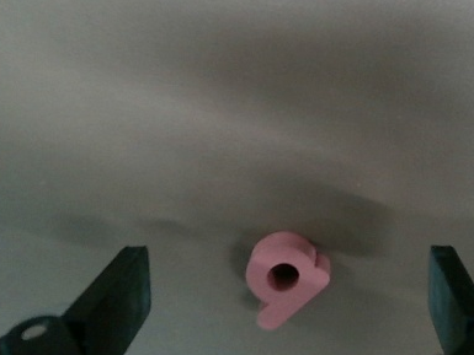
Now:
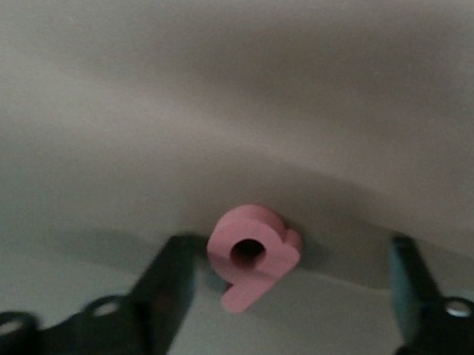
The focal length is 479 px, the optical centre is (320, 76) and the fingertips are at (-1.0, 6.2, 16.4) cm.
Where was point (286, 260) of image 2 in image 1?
[317, 283]
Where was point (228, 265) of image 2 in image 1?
[264, 287]
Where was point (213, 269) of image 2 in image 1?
[250, 290]
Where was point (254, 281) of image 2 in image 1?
[288, 301]
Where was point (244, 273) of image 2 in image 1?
[279, 294]
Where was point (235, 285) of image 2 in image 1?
[270, 305]
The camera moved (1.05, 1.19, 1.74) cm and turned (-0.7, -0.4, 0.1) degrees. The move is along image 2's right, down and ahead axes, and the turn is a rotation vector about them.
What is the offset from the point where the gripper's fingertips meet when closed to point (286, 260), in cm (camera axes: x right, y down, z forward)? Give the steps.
Same point in image 1: (317, 283)
Lens distortion: small
Corrected for the turn = (317, 283) rotated by (0.7, 0.4, -0.1) degrees = (321, 276)
Parallax in x = 321 − 286 = 35 px
Pixels from centre = 321 − 320 = 1 px
Depth = (focal length × move right − pixels from centre × move ahead) ÷ parallax = (479 × 1.05 − 1 × 1.74) ÷ 35 = (502.95 − 1.74) ÷ 35 = 501.21 ÷ 35 = 14.3 cm
Right of the camera = (x − centre x) × depth ÷ focal length = (286 − 320) × 14.3 ÷ 479 = -1.0 cm
Down from the camera = (y − centre y) × depth ÷ focal length = (260 − 76) × 14.3 ÷ 479 = 5.5 cm
Offset = (right, down, depth) − fingertips = (-1.0, 5.5, 14.3) − (-1.0, 6.2, 16.4) = (0.0, -0.7, -2.1) cm
Would the fingertips close on that exact spot? yes
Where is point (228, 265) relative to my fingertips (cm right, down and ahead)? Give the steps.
Same point in image 1: (264, 287)
Lens distortion: small
Corrected for the turn = (264, 287) rotated by (0.7, 0.4, -0.1) degrees = (268, 280)
Parallax in x = 268 − 228 = 40 px
Pixels from centre = 268 − 320 = -52 px
Depth = (focal length × move right − pixels from centre × move ahead) ÷ parallax = (479 × 1.05 − (-52) × 1.74) ÷ 40 = (502.95 − (-90.48)) ÷ 40 = 593.43 ÷ 40 = 14.8 cm
Right of the camera = (x − centre x) × depth ÷ focal length = (228 − 320) × 14.8 ÷ 479 = -2.8 cm
Down from the camera = (y − centre y) × depth ÷ focal length = (265 − 76) × 14.8 ÷ 479 = 5.8 cm
Offset = (right, down, depth) − fingertips = (-2.8, 5.8, 14.8) − (-1.0, 6.2, 16.4) = (-1.8, -0.4, -1.6) cm
Would the fingertips close on that exact spot? yes
